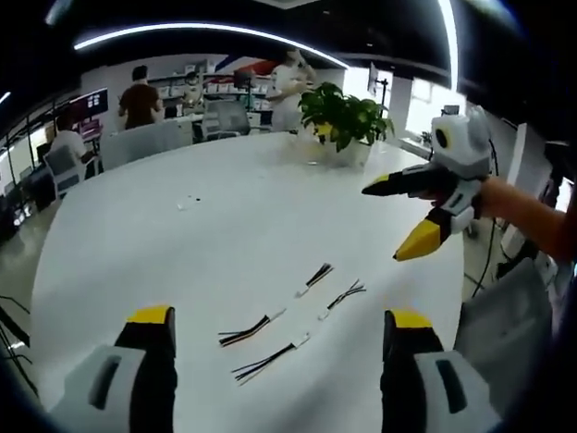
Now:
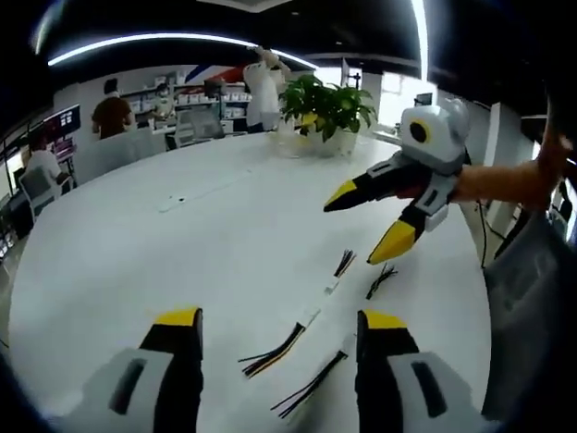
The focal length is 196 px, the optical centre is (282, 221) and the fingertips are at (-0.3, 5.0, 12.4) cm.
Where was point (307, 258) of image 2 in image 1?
[298, 266]
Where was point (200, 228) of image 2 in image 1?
[212, 229]
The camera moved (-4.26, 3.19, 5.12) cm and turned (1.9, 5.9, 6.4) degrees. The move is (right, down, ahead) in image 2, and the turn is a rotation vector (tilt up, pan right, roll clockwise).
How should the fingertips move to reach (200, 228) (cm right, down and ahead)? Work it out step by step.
Match in image 1: (212, 229)
Lens distortion: small
With the camera's turn undone = (212, 229) rotated by (-1.9, -5.9, -6.4) degrees = (190, 245)
Shift in y = 245 − 228 = 17 px
Pixels from centre = 245 − 221 = 24 px
Depth = (focal length × move down − pixels from centre × move ahead) / shift = (196 × 3.19 − 24 × 5.12) / 17 = (625.24 − 122.88) / 17 = 502.36 / 17 = 29.6 cm
Right of the camera ≈ -13.3 cm
Down from the camera ≈ 1.3 cm
From the fingertips = (right, down, depth) − fingertips = (-13.3, 1.3, 29.6) − (-0.3, 5.0, 12.4) = (-13.0, -3.7, 17.2) cm
Would closing now pinch that exact spot? no
